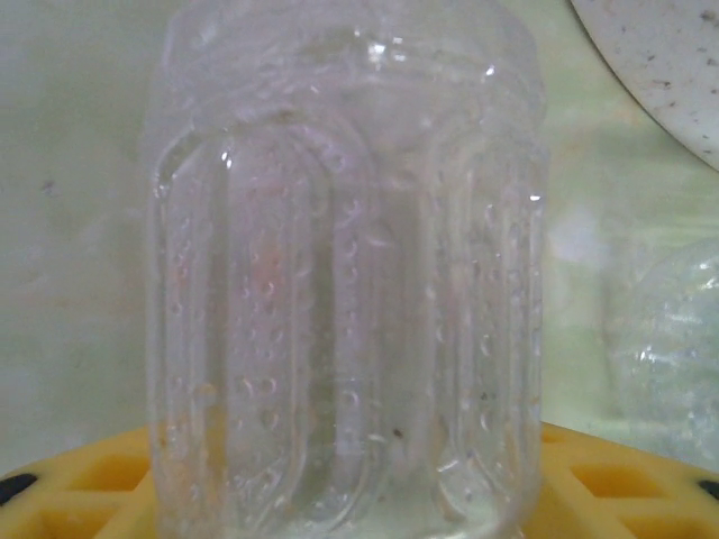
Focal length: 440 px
Q: Between the surface at (x=75, y=485) and the surface at (x=599, y=111), which is nearer the lens?
A: the surface at (x=75, y=485)
Q: Looking at this photo, what's the depth of the surface at (x=137, y=220)? Give it in cm.
A: 10.6 centimetres
Q: For this image, determine the depth of the surface at (x=51, y=302). Give it in cm.
A: 10.1 centimetres
Q: For this image, is the surface at (x=43, y=220) less than 8 centimetres away from the camera?
A: no
